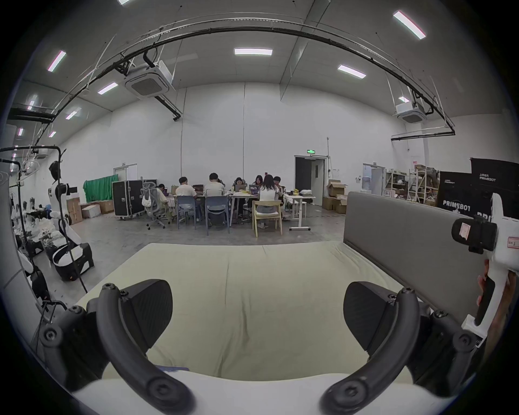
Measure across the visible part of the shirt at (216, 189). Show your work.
Physical size ≈ 43.5 cm
Edge pixels: (203, 189), (224, 189)
Size in pixels = 224 − 203 = 21 px
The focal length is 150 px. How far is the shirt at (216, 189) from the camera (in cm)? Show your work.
Distance from the camera = focal length × physical size / size in pixels = 150 × 43.5 / 21 = 310.7 cm
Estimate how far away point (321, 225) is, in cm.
381.6
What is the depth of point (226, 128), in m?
5.555
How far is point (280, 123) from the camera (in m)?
5.717
